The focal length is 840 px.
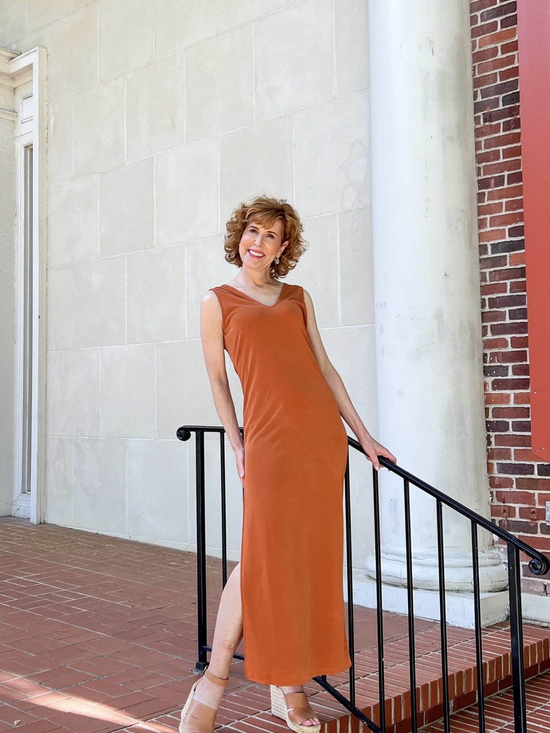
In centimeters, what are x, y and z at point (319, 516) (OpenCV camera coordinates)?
(14, 46, 254)

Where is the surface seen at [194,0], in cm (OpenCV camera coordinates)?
(-55, -251, 577)

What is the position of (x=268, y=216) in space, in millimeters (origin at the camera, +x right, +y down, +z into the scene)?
(-22, -487, 2715)

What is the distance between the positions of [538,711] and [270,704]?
1247 mm

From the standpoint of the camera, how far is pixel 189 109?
19.0 feet

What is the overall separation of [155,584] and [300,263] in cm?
205

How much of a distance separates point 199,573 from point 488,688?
133cm

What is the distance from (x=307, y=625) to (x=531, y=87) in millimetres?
2768

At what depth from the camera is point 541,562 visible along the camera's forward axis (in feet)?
7.70

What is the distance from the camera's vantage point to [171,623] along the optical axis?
3945mm

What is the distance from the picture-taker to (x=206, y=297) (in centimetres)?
270

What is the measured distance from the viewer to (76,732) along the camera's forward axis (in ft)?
8.53

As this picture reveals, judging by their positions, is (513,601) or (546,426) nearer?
(513,601)

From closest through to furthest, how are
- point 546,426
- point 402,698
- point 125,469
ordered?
1. point 402,698
2. point 546,426
3. point 125,469

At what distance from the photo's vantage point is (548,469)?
3997 mm

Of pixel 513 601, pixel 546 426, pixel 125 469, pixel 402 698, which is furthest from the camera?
pixel 125 469

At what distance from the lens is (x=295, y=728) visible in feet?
8.67

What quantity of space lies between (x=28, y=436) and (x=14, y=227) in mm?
1819

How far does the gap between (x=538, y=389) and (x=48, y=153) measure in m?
4.72

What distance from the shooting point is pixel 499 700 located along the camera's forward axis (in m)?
3.52

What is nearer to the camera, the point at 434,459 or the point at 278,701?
the point at 278,701

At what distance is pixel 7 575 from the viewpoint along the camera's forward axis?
4.91m

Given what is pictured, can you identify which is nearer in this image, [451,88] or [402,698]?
[402,698]
